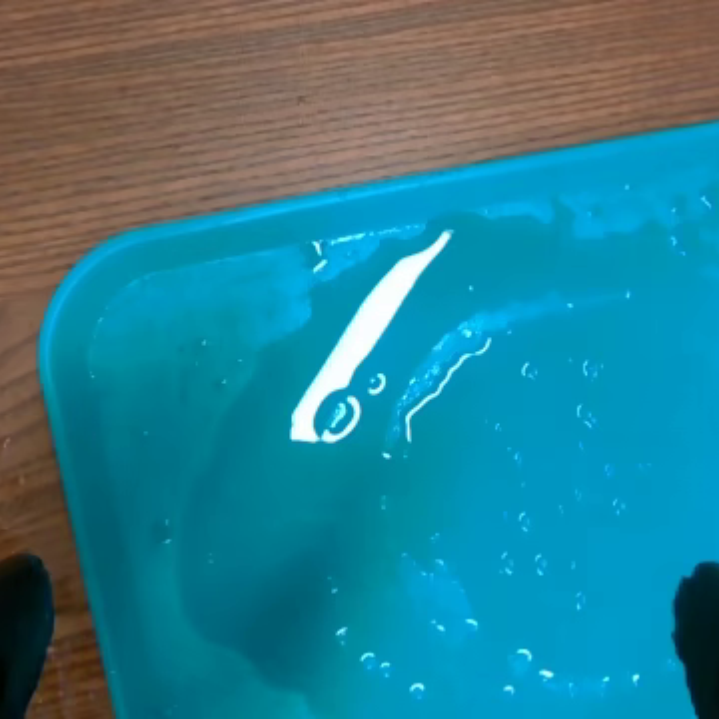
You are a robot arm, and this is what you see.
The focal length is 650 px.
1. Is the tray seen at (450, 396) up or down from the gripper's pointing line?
Move the gripper down.
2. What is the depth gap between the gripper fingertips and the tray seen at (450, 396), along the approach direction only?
6.6 in along the approach axis.
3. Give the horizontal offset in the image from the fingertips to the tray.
1.4 in to the right, roughly.
